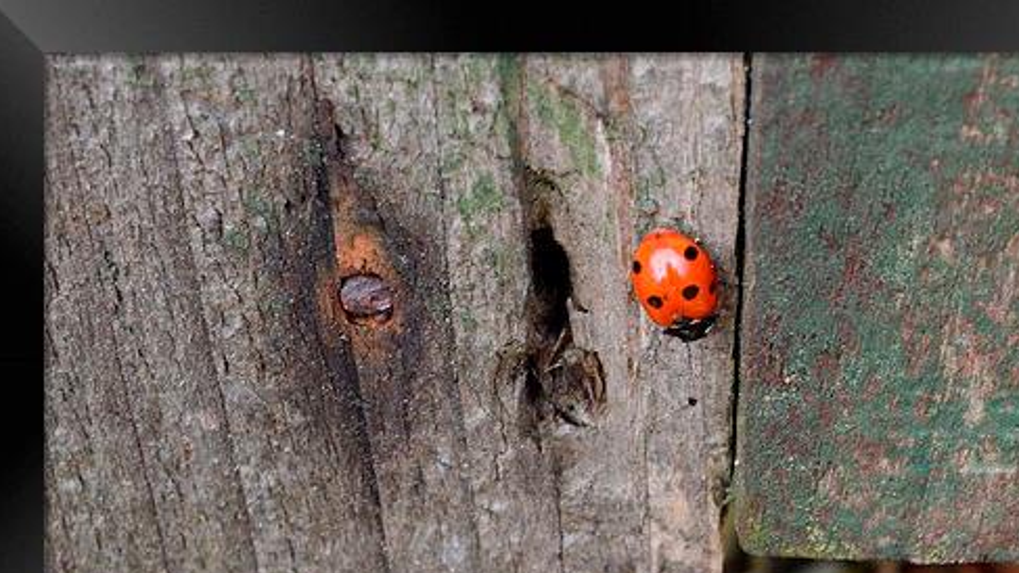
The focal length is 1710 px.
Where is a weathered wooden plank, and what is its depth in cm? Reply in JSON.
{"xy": [415, 387], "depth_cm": 12.4}
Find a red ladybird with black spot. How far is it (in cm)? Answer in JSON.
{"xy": [674, 283], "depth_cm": 11.4}
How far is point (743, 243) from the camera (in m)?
0.12
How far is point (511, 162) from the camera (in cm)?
11.6
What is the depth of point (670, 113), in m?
0.12
